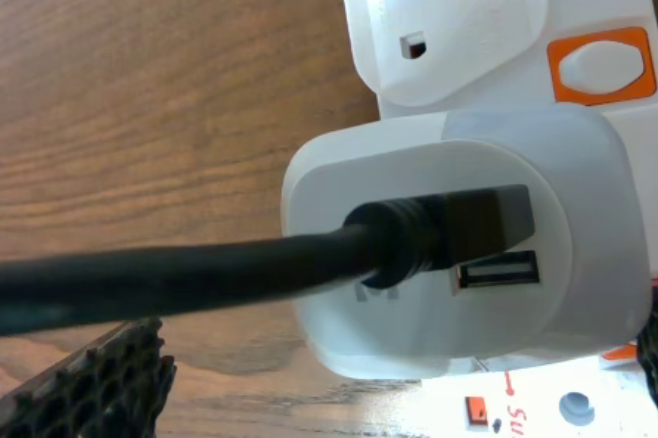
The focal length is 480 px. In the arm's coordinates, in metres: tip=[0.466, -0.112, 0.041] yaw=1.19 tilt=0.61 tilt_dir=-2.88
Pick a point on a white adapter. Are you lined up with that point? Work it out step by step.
White adapter: pixel (500, 19)
Spot straight below the gripper: (379, 346)
Gap right in the picture ≈ 0.022 m
Gap up in the picture ≈ 0.069 m
Picture right, in the arm's axes = (cos(yaw), sin(yaw)) = (cos(1.19), sin(1.19)) = (0.372, 0.928)
Picture up, in the arm's axes = (-sin(yaw), cos(yaw)) = (-0.928, 0.372)
Move = gap right × picture right + gap up × picture up = 0.022 × (0.372, 0.928) + 0.069 × (-0.928, 0.372) = (-0.056, 0.046) m
New position = tip + move = (0.466, -0.112) + (-0.056, 0.046) = (0.410, -0.066) m
Distance to move = √((-0.056)² + 0.046²) = 0.072 m
Lined up (within 0.02 m)? 0.072 ≥ 0.02, so no
